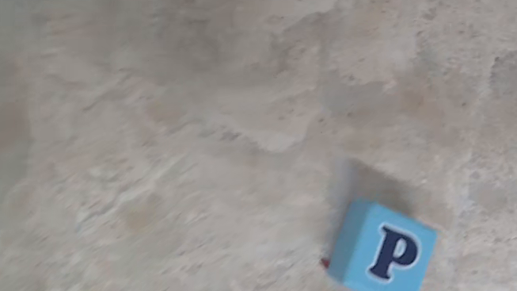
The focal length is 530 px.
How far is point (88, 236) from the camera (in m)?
0.170
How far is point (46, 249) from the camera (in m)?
0.167
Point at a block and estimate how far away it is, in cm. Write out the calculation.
Location: (383, 247)
Edge pixels: (338, 235), (425, 271)
Apparent size = sqrt((425 - 338)^2 + (271 - 235)^2) = 94 px
Real size ≈ 3.2 cm
Depth = focal length * real size / apparent size = 530 * 3.2 / 94 = 18.0 cm
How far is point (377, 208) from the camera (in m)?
0.180
